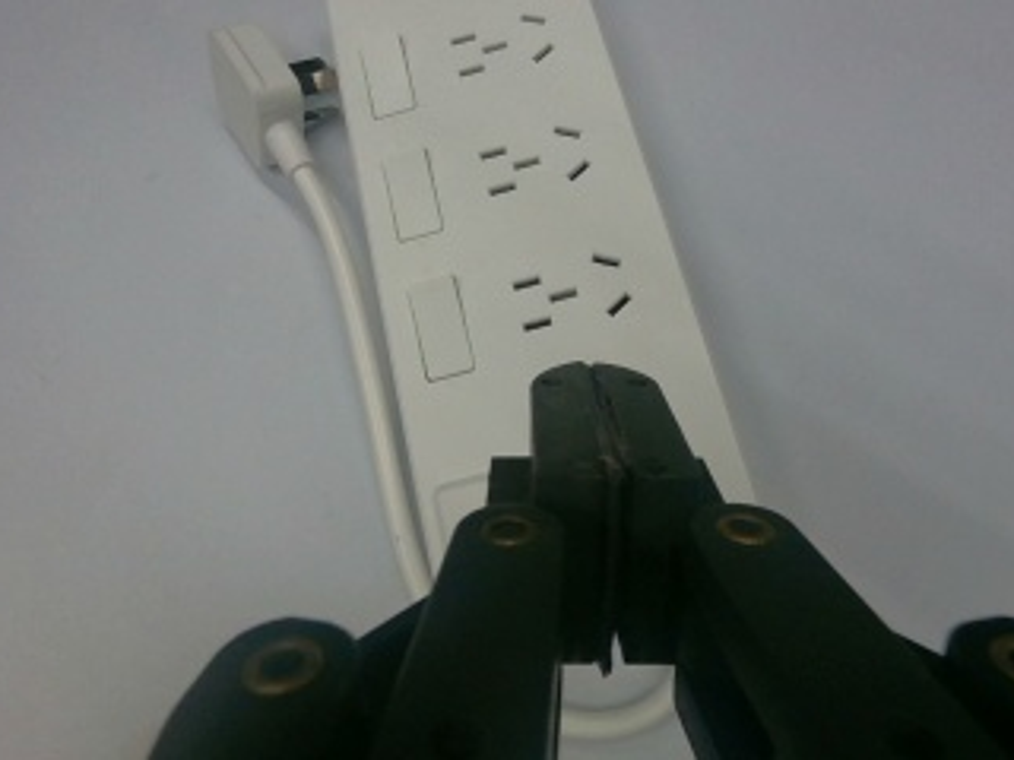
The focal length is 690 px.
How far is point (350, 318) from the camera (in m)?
0.205
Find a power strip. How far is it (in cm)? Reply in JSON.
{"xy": [524, 223], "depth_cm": 19.8}
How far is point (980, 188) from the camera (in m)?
0.210
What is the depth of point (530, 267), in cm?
19.5
